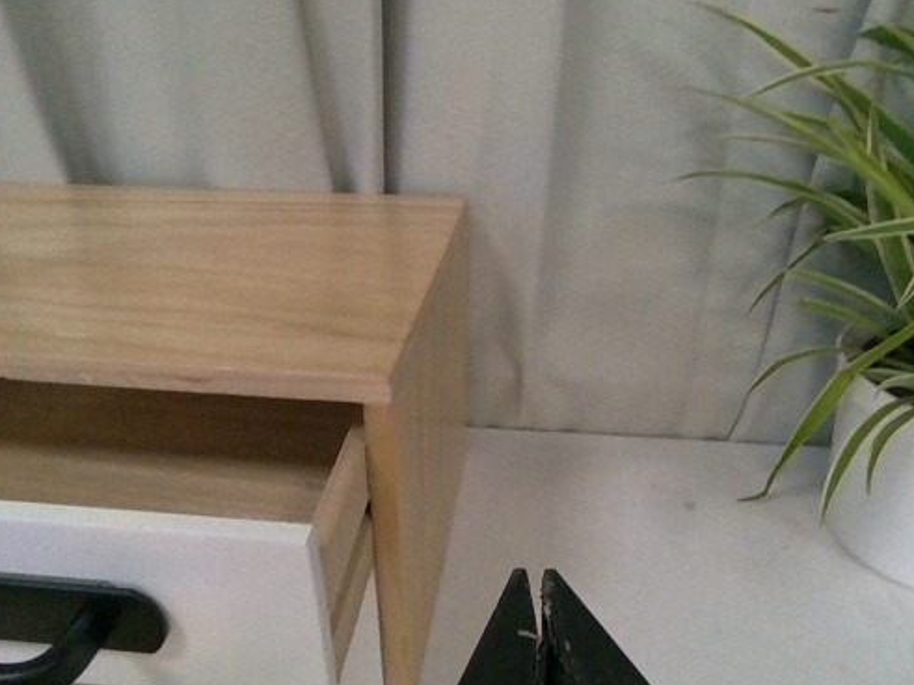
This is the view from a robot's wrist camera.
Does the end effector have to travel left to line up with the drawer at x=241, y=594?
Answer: Yes.
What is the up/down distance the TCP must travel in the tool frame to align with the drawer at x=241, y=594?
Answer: Down 95 mm.
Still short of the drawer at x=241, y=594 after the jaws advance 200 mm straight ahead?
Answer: No.
